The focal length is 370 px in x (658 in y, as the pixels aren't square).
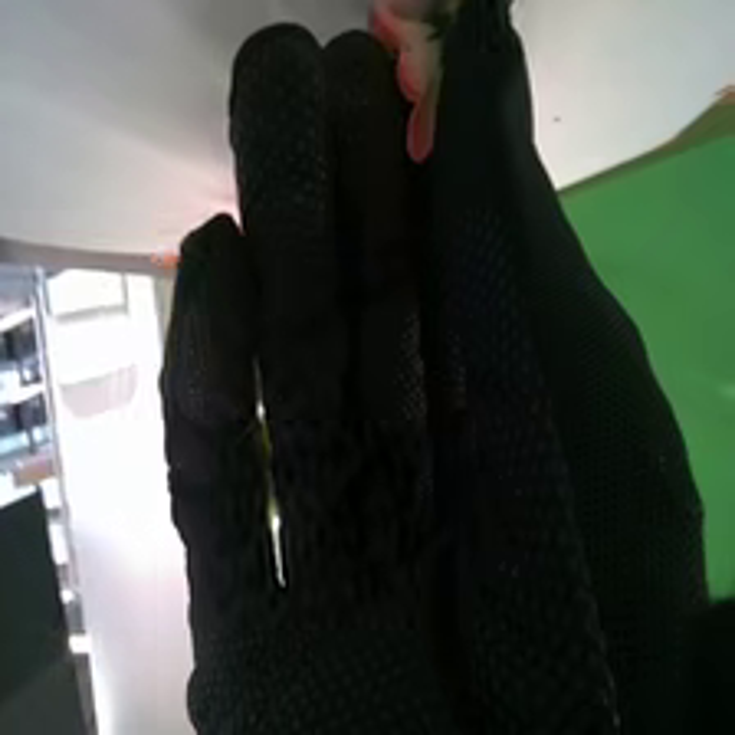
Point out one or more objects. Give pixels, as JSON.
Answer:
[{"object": "red-pink petalled flower", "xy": [421, 119]}]

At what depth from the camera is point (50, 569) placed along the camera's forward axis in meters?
0.582

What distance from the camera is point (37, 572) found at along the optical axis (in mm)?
567
